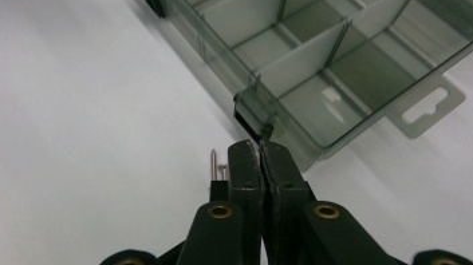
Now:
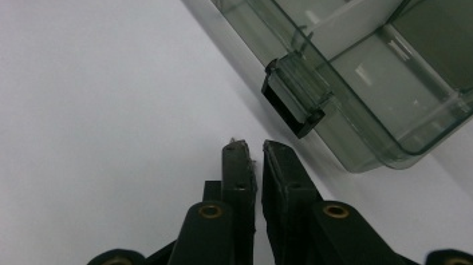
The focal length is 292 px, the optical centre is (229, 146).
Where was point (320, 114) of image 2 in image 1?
[270, 127]
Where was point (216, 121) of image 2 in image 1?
[201, 138]
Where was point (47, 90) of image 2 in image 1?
[76, 118]
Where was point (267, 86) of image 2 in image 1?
[236, 111]
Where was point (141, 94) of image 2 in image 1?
[146, 120]
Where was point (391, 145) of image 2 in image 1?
[311, 143]
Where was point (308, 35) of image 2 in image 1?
[258, 76]
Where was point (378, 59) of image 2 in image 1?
[320, 92]
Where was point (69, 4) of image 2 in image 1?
[93, 57]
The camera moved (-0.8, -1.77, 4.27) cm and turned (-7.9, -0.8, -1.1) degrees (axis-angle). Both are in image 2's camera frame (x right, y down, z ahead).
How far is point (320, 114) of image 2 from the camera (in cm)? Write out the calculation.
In image 1: (270, 127)
Lens distortion: small
With the camera's turn undone = (270, 127) rotated by (7.9, 0.8, 1.1) degrees = (276, 87)
Disparity in x = 276 - 320 = -44 px
Pixels from centre = 276 - 229 = 47 px
Depth = (focal length * move right - pixels from centre * move ahead) / disparity = (292 * (-0.8) - 47 * 4.27) / (-44) = (-233.6 - 200.69) / (-44) = -434.29 / (-44) = 9.9 cm
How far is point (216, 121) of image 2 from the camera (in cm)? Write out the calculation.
In image 1: (201, 138)
Lens distortion: small
With the camera's turn undone = (201, 138) rotated by (7.9, 0.8, 1.1) degrees = (205, 97)
Disparity in y = 97 - 121 = -24 px
Pixels from centre = 97 - 146 = -49 px
Depth = (focal length * move down - pixels from centre * move ahead) / disparity = (292 * (-1.77) - (-49) * 4.27) / (-24) = (-516.84 - (-209.23)) / (-24) = -307.61 / (-24) = 12.8 cm
